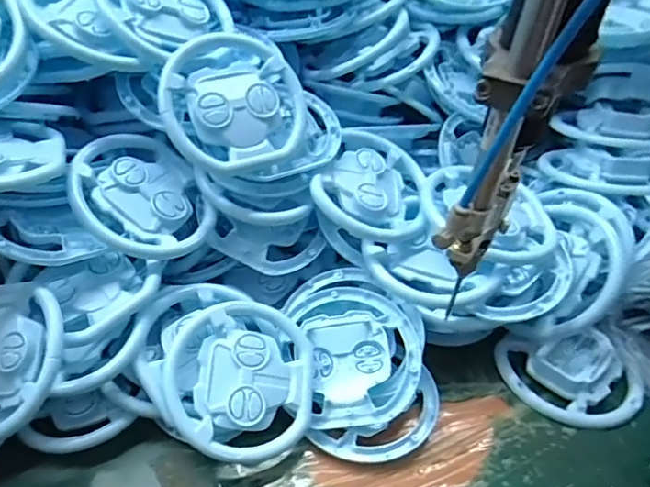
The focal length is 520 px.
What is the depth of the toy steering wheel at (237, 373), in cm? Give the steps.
Opposite edges: (237, 300), (237, 464)
Actual span ≈ 11.1 cm
Span in pixels = 464 − 300 = 164 px
Depth = focal length × actual span / span in pixels = 520 × 11.1 / 164 = 35.2 cm
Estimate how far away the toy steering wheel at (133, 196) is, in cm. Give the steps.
Opposite edges: (72, 208), (214, 208)
Actual span ≈ 10.1 cm
Span in pixels = 214 − 72 = 142 px
Depth = focal length × actual span / span in pixels = 520 × 10.1 / 142 = 37.0 cm
